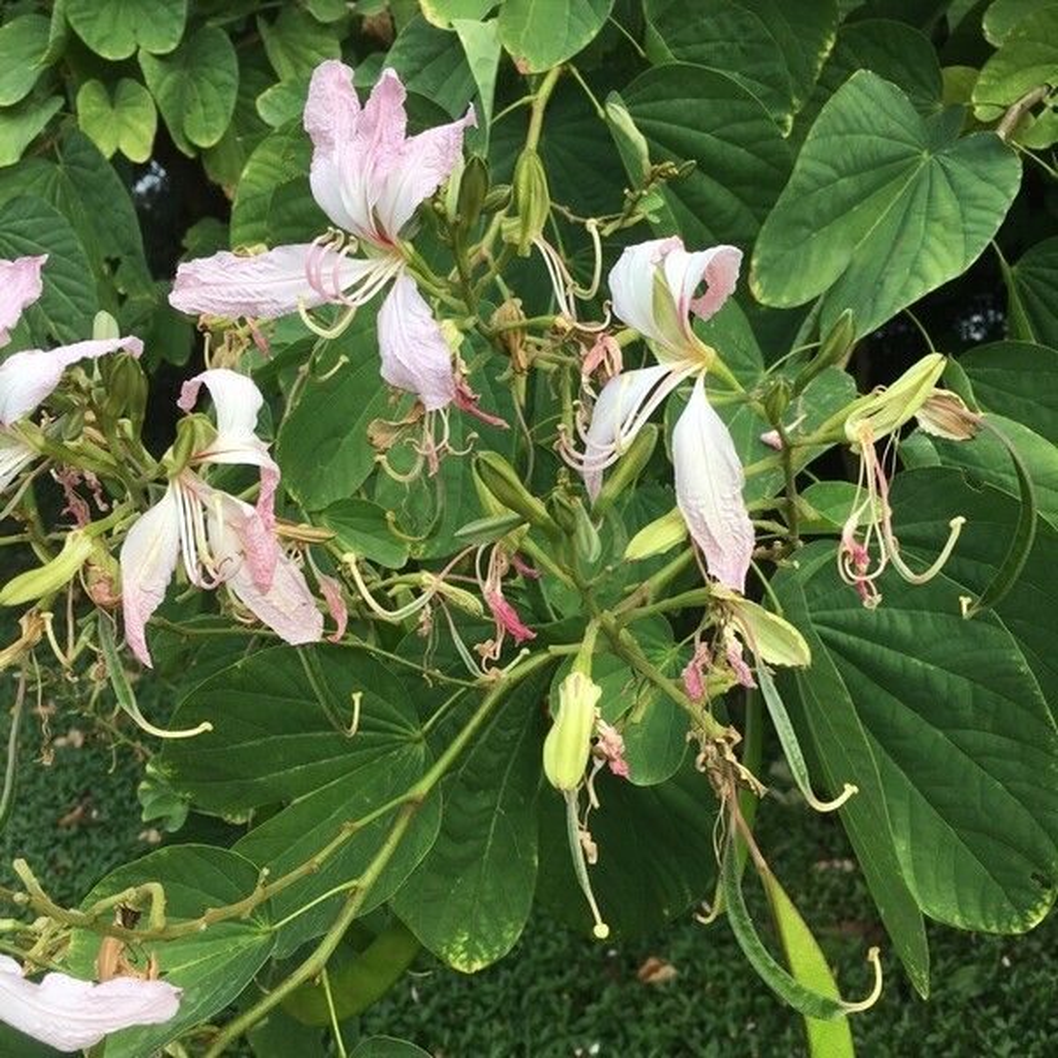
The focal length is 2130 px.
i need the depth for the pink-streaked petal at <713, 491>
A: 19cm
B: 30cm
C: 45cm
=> C
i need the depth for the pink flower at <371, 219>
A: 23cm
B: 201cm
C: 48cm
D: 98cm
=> C
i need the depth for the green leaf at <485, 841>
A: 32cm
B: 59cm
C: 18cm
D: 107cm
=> B
